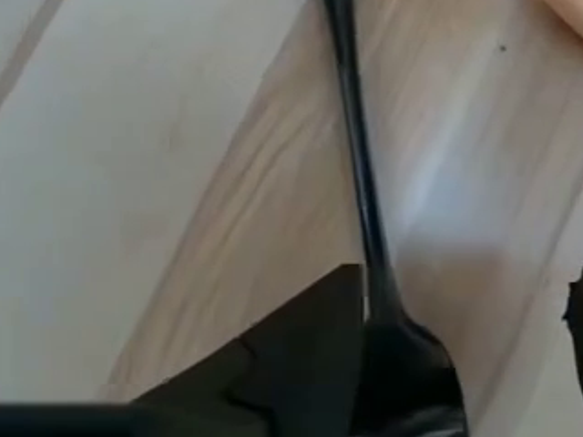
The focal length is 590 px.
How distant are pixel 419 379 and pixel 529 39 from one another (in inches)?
3.22

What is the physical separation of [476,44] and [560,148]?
0.031 m

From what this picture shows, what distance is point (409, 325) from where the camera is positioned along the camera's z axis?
0.419 ft

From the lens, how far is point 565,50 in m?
0.130

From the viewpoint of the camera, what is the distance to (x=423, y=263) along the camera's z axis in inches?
5.15

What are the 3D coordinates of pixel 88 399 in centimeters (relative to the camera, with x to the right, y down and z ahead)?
(-4.0, 3.7, 13.2)

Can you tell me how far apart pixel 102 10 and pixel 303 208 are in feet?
0.192

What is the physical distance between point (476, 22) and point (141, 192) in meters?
0.083

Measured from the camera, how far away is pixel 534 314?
0.429 ft

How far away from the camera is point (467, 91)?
0.130 meters

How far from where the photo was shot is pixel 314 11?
13.0 cm

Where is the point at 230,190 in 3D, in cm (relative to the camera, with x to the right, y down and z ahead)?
(-1.2, -0.6, 13.1)

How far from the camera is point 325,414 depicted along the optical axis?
0.082 m

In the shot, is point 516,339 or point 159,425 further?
point 516,339

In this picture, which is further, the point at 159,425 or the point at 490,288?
the point at 490,288

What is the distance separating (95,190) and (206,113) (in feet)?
0.089

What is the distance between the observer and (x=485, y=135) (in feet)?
0.427

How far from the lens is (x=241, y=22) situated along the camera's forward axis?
5.14 inches

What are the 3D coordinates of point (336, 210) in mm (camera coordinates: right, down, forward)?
(10, -2, 131)

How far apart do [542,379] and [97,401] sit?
9.6cm

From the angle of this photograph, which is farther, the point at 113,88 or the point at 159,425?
the point at 113,88
